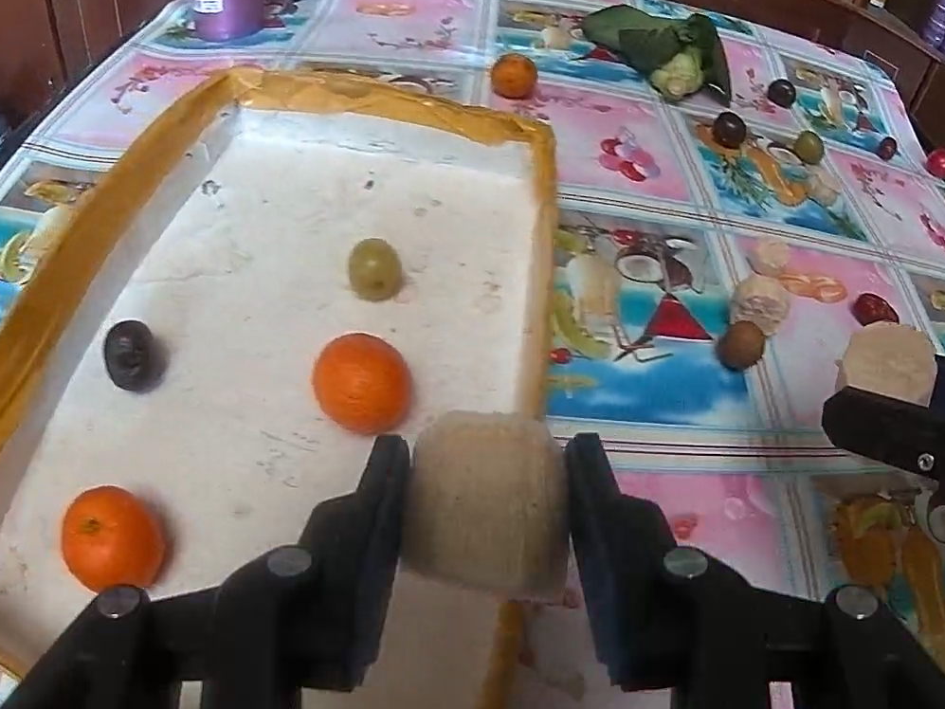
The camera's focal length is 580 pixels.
the dark round fruit at (132, 351) distance from lens = 7.4 inches.
the orange at (363, 390) est. width = 1.4 inches.
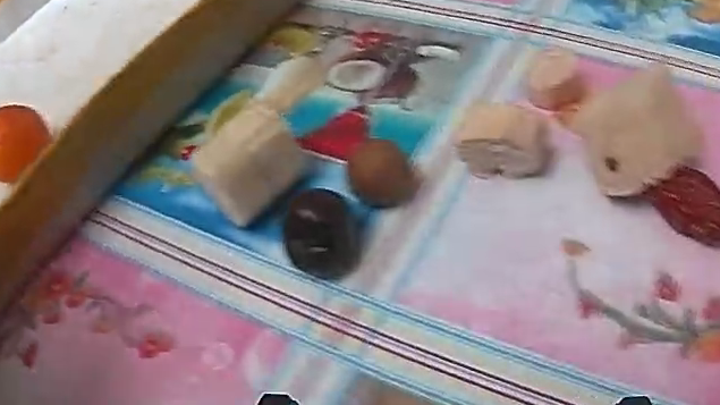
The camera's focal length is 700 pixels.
the dark round fruit at (316, 222) distance from lens = 8.1 inches.
the dark round fruit at (316, 222) est. width = 0.9 inches.
